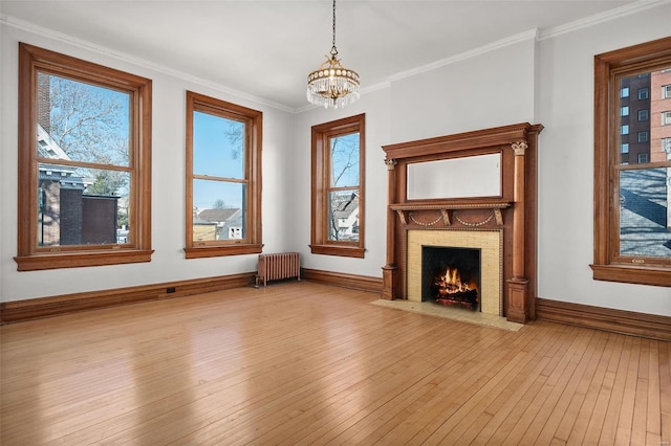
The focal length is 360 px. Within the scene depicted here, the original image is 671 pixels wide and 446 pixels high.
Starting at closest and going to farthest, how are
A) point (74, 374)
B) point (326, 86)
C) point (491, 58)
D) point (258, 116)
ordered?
point (74, 374)
point (326, 86)
point (491, 58)
point (258, 116)

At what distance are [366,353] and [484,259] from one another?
221 cm

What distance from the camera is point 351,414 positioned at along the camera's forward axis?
2.14 m

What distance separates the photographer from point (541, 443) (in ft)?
6.17

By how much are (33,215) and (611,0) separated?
259 inches

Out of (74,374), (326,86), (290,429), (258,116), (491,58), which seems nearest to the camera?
(290,429)

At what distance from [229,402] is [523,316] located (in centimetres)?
329

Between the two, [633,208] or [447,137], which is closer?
[633,208]

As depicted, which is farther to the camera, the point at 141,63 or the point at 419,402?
the point at 141,63

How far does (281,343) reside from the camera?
337 centimetres

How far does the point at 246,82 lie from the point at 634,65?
197 inches

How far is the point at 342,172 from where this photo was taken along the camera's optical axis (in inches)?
260

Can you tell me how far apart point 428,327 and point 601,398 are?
1.73 metres

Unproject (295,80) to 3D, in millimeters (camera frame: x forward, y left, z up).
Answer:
(5672, 628, 2228)

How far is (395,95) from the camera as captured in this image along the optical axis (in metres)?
5.46

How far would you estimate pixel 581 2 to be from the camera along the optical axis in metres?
3.68

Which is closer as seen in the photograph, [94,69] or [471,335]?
[471,335]

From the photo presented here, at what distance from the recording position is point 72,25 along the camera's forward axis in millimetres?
4129

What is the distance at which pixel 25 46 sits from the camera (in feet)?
13.4

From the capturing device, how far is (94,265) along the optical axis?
4.60 metres

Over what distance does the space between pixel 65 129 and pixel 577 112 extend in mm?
6010

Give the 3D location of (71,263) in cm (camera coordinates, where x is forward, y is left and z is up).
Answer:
(440, 319, -49)

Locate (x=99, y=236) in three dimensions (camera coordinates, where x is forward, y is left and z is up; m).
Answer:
(4.77, 3.10, -0.17)
